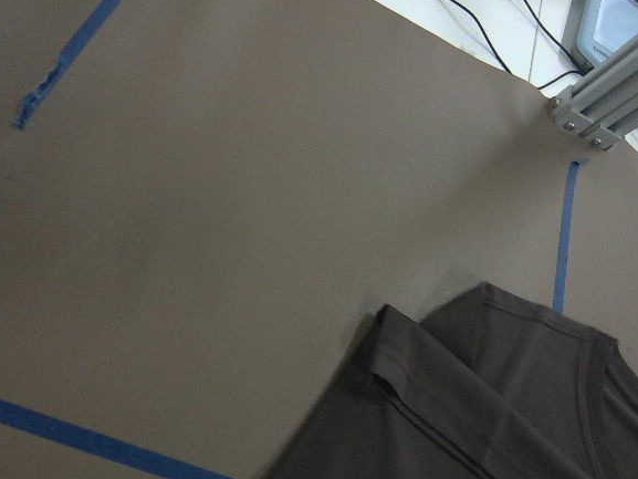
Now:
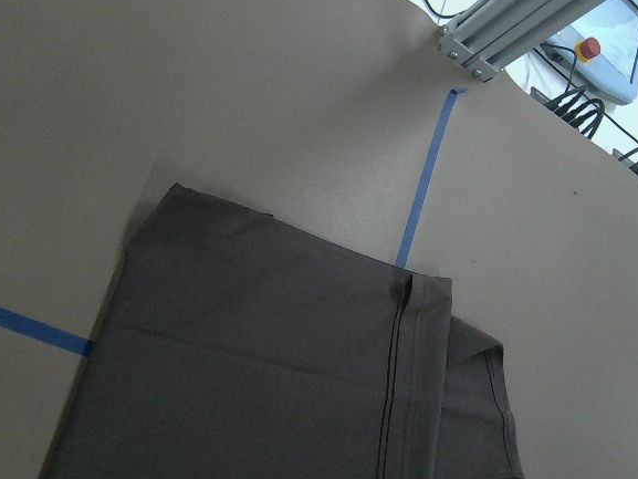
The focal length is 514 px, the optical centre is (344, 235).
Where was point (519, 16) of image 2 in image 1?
out of view
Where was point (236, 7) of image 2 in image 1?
[351, 98]
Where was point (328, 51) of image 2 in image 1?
[445, 133]
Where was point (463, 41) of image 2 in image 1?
[582, 111]
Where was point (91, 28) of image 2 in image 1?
[216, 132]
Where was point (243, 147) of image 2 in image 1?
[374, 242]
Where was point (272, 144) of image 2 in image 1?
[402, 236]
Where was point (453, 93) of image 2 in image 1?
[575, 164]
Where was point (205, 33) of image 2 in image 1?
[324, 127]
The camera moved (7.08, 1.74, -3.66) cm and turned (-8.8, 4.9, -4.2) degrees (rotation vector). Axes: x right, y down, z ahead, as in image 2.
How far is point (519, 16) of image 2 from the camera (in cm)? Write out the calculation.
Same point in image 1: out of view, so can't triangulate
Estimated depth ≈ 45.1 cm
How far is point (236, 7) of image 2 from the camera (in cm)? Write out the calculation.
Same point in image 1: (351, 98)
Lens distortion: small
With the camera's turn undone = (351, 98) rotated by (8.8, -4.9, 4.2) degrees = (320, 8)
Parallax in x = 320 - 236 = 84 px
Pixels from centre = 320 - 344 = -24 px
Depth = (focal length * move right - pixels from centre * move ahead) / parallax = (514 * 7.08 - (-24) * (-3.66)) / 84 = (3639.12 - 87.84) / 84 = 3551.28 / 84 = 42.3 cm
